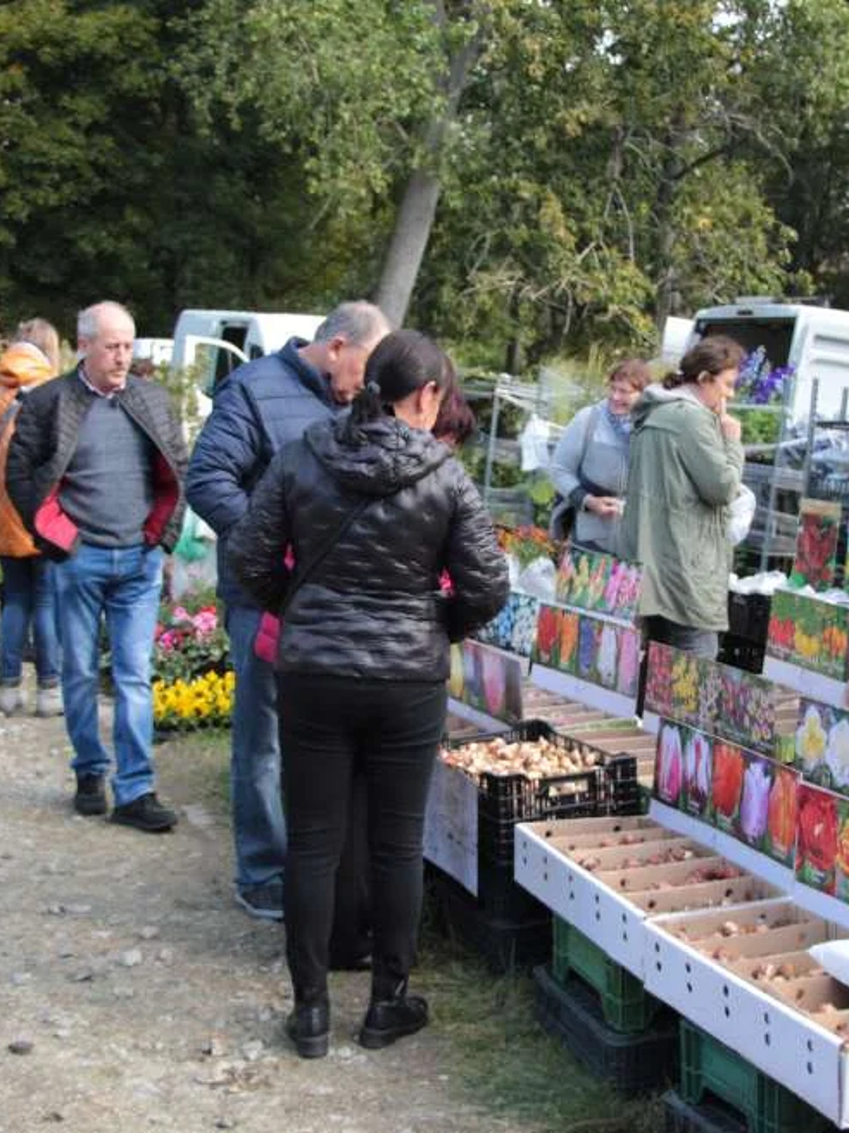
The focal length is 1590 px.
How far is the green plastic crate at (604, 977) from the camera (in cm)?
385.7
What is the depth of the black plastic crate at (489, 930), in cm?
452.7
